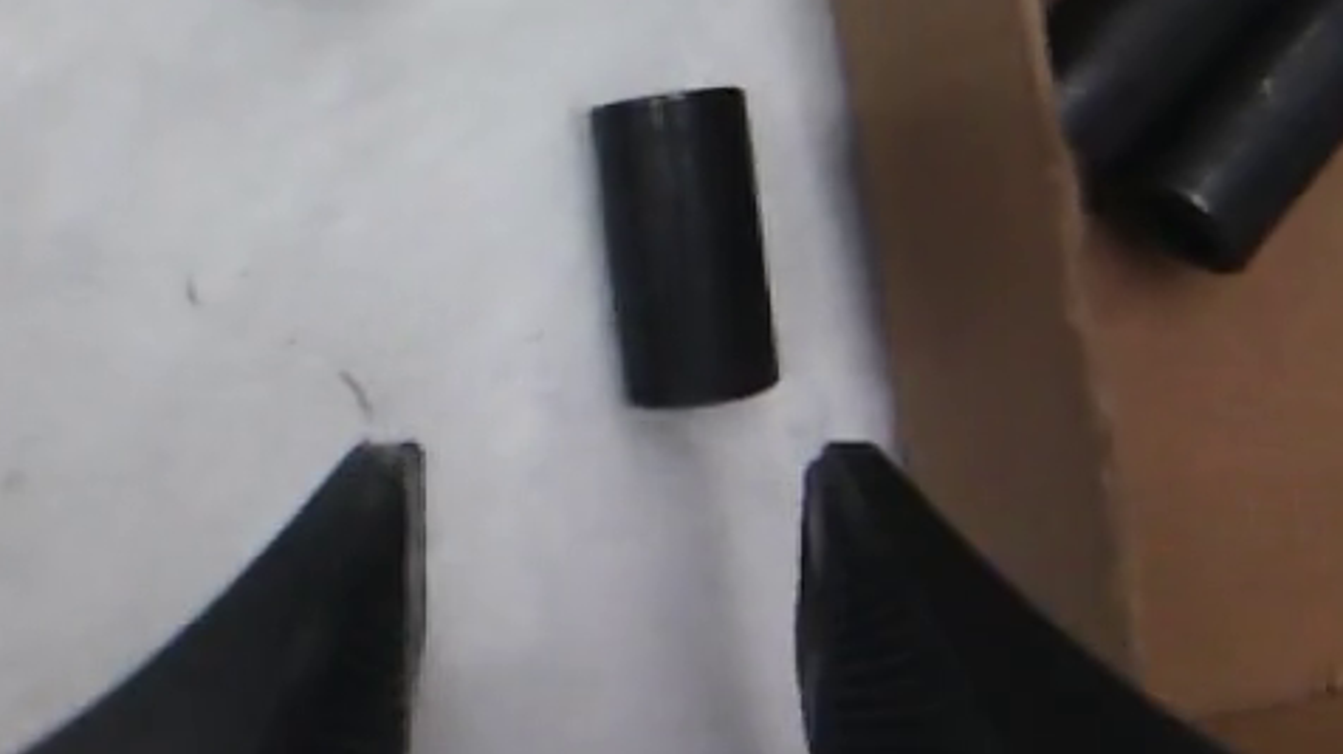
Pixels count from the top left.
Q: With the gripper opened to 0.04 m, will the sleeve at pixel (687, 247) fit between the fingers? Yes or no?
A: yes
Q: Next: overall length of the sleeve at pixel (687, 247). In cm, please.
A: roughly 3.4 cm
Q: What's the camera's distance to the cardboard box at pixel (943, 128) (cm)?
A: roughly 14.1 cm
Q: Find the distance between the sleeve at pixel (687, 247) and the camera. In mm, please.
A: roughly 149 mm
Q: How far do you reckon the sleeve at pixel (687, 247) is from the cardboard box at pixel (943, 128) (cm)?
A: roughly 3.0 cm
